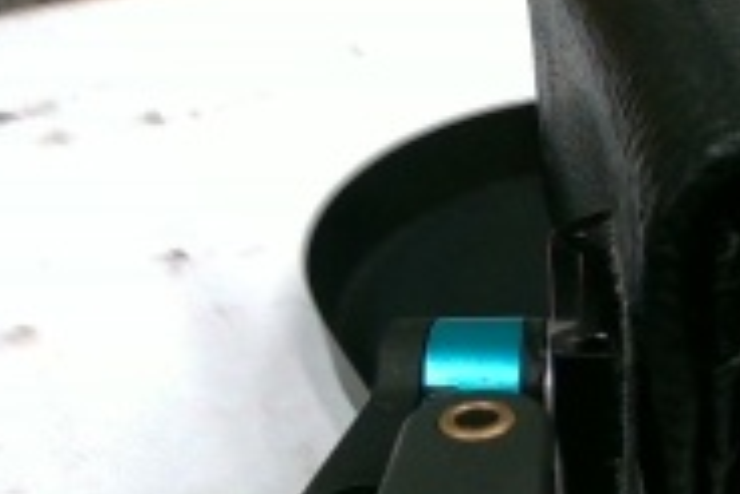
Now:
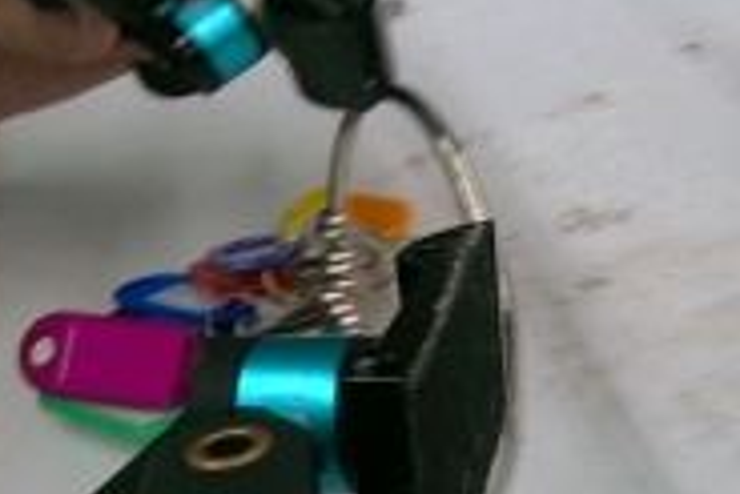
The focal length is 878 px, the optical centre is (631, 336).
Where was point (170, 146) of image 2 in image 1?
out of view
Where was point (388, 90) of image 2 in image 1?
moved
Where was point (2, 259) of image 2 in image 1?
out of view
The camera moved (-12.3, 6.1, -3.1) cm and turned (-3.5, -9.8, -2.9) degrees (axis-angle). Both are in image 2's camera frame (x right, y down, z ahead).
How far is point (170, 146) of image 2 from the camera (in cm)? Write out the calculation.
In image 1: out of view, so can't triangulate
Estimated depth ≈ 32.5 cm
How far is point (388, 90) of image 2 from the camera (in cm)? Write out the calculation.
In image 1: it moved, so can't triangulate
Estimated depth ≈ 16.0 cm
